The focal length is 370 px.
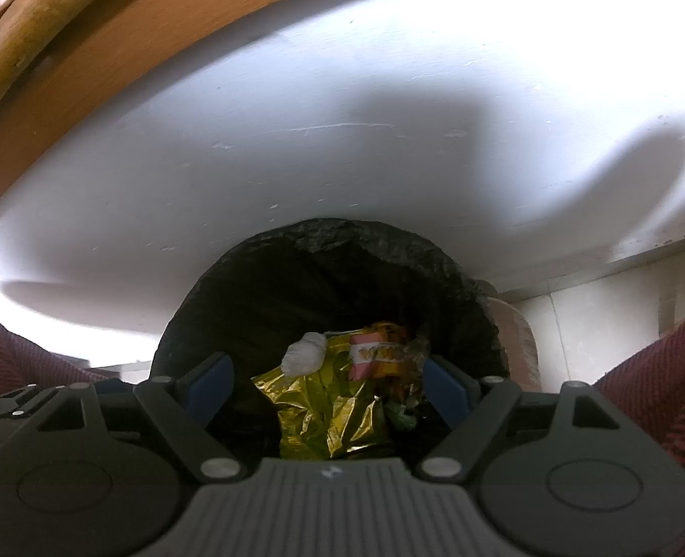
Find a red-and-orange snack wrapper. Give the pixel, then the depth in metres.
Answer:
(377, 353), 0.343 metres

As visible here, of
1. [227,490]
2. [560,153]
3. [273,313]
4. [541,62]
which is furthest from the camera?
[273,313]

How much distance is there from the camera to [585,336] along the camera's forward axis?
0.528 m

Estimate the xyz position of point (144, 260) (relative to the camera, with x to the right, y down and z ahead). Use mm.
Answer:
(-179, -16, 310)

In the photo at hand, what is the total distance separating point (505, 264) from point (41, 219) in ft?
1.574

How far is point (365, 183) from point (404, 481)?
0.224m

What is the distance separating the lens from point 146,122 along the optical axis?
168 mm

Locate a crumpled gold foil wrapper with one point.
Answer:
(327, 416)

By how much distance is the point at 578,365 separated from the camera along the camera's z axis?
1.710 feet

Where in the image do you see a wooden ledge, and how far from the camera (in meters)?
(82,35), 0.092 meters

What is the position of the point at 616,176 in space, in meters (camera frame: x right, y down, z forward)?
(0.254, -0.092, 0.274)

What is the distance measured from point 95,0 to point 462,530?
0.548 ft

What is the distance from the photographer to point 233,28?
0.425 ft

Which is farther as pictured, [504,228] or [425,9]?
[504,228]

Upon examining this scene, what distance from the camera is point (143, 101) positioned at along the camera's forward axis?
0.510 ft

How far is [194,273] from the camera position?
13.73 inches

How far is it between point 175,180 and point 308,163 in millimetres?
86

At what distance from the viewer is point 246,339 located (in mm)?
345

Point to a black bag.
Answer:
(336, 254)

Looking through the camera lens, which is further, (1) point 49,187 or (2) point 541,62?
(1) point 49,187

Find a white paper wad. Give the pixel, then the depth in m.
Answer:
(303, 356), 0.360 m

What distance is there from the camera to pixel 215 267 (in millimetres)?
300
